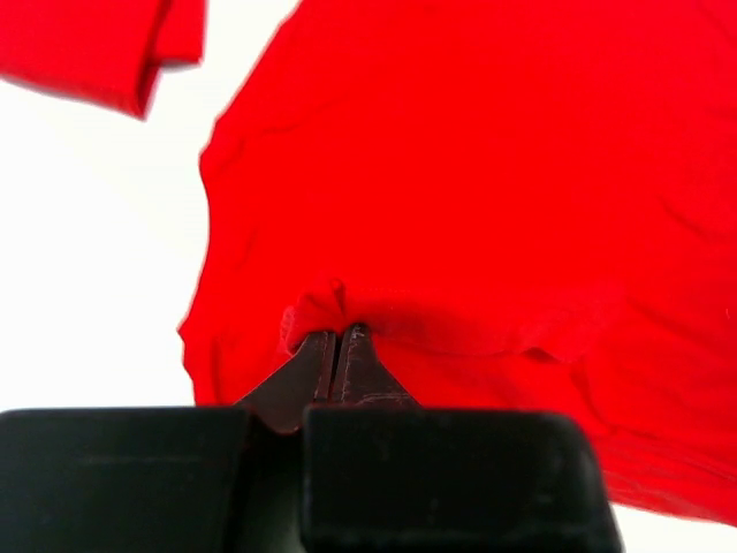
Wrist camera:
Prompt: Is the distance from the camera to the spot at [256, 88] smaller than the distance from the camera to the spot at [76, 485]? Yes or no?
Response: No.

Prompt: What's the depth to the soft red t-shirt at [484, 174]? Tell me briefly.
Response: 308 millimetres or so.

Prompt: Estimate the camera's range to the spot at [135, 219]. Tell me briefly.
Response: It's roughly 329 millimetres from the lens.

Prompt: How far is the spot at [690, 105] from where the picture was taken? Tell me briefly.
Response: Estimated at 299 millimetres.

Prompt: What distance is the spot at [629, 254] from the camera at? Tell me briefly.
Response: It's about 303 millimetres away.

